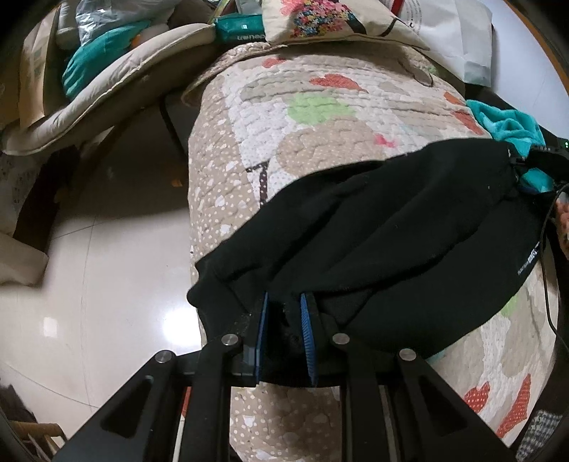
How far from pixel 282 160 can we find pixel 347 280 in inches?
5.21

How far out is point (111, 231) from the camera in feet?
1.778

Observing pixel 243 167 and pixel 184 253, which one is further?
pixel 184 253

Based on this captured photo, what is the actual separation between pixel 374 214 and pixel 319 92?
0.779 feet

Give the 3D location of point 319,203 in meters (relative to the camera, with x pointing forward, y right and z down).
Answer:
(0.149, 0.025, -0.025)

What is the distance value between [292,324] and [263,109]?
25.1 centimetres

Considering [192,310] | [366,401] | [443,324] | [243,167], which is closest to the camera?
[366,401]

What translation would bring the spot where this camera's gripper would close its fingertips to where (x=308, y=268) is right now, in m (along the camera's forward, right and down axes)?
(0.002, 0.015, -0.017)

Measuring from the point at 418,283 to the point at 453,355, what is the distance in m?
0.077

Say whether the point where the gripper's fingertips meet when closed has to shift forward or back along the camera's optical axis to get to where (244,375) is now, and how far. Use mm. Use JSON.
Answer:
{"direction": "back", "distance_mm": 69}

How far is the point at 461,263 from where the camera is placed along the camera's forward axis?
0.429 feet

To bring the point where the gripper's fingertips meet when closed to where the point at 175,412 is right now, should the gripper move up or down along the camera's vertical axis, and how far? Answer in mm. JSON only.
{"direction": "down", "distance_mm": 22}

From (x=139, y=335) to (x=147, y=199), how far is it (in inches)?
16.34

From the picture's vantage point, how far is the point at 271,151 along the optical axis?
0.206m

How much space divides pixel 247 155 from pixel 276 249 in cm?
12.1

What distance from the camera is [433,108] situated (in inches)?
11.70

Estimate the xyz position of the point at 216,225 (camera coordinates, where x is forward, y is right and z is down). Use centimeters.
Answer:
(19.9, -6.3, -1.3)

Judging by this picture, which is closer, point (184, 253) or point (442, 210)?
point (442, 210)

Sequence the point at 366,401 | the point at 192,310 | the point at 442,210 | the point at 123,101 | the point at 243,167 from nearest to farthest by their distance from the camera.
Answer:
the point at 366,401, the point at 442,210, the point at 243,167, the point at 123,101, the point at 192,310

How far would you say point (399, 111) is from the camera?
274 millimetres

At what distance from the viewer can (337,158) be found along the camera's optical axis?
0.199m

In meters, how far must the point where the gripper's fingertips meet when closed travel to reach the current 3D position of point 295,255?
0.027

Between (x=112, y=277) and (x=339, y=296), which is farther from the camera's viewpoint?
(x=112, y=277)

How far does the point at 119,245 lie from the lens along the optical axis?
52.3cm

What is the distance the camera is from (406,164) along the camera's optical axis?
6.27 inches

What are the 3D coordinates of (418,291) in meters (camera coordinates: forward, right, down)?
(0.123, 0.090, 0.035)

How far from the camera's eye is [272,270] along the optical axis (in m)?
0.136
